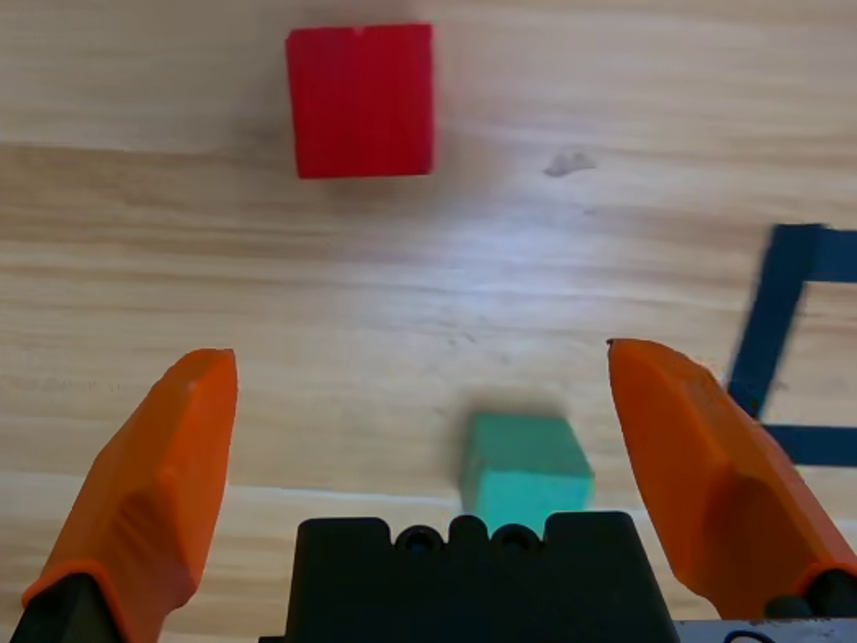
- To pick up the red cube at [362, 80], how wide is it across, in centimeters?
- 3.9 cm
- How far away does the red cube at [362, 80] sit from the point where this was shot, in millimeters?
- 174 mm
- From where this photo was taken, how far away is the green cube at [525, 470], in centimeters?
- 22.8 cm
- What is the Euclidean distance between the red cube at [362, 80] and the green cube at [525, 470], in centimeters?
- 14.0 cm
